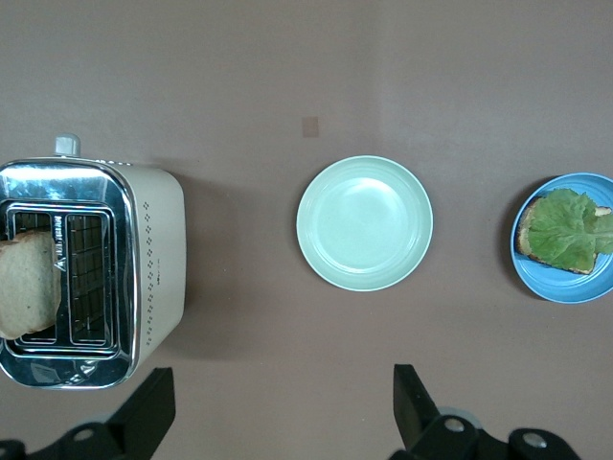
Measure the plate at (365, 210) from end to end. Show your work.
True span ≈ 19.9 cm
Edge pixels: (297, 223), (432, 223)
Span in pixels = 432 − 297 = 135 px
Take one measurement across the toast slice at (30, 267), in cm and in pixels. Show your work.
True span ≈ 10.5 cm
Edge pixels: (30, 231), (30, 333)
Span in pixels = 333 − 231 = 102 px
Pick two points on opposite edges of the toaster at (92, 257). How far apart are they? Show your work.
True span ≈ 24.6 cm
Edge pixels: (92, 160), (92, 388)
Span in pixels = 388 − 160 = 228 px
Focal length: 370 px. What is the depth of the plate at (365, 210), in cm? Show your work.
Distance from the camera = focal length × true span / span in pixels = 370 × 19.9 / 135 = 54.5 cm
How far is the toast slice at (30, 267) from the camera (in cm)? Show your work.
Distance from the camera = focal length × true span / span in pixels = 370 × 10.5 / 102 = 38.1 cm
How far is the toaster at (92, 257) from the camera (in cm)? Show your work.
Distance from the camera = focal length × true span / span in pixels = 370 × 24.6 / 228 = 39.9 cm
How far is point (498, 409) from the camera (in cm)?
60.7
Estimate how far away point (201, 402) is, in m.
0.60
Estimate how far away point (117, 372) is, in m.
0.40
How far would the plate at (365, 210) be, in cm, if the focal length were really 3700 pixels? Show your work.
Distance from the camera = focal length × true span / span in pixels = 3700 × 19.9 / 135 = 545.4 cm
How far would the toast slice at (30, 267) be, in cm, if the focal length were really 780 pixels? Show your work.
Distance from the camera = focal length × true span / span in pixels = 780 × 10.5 / 102 = 80.3 cm
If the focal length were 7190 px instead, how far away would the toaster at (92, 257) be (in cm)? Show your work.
Distance from the camera = focal length × true span / span in pixels = 7190 × 24.6 / 228 = 775.8 cm
